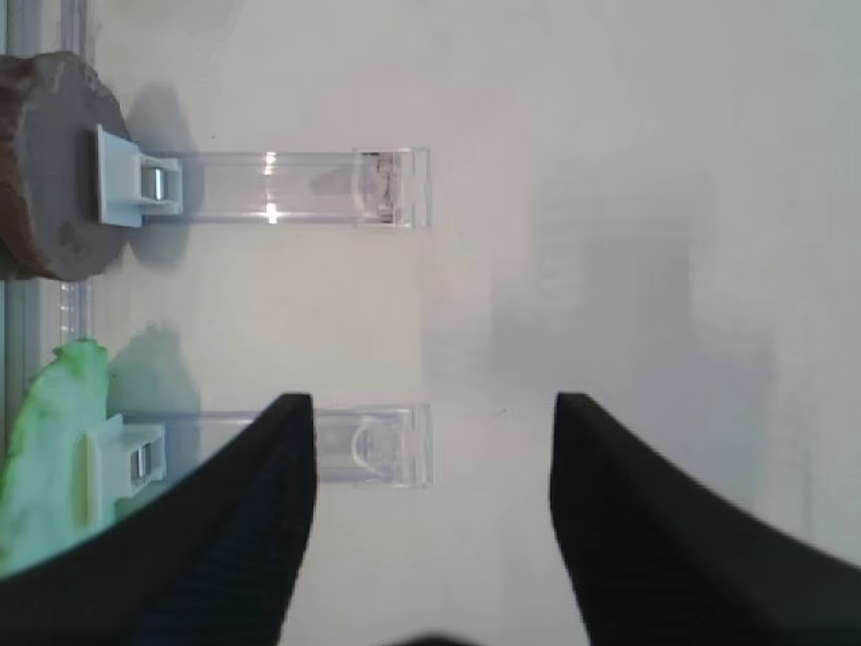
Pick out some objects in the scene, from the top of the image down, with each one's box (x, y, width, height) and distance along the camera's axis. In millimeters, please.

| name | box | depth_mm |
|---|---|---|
| brown round object | [0, 52, 130, 228] | 247 |
| white plastic clip | [97, 125, 86, 102] | 277 |
| clear plastic strip | [147, 148, 283, 79] | 320 |
| green plastic object | [0, 339, 109, 238] | 243 |
| clear plastic strip | [122, 405, 311, 84] | 324 |
| white plastic clip | [85, 415, 80, 114] | 286 |

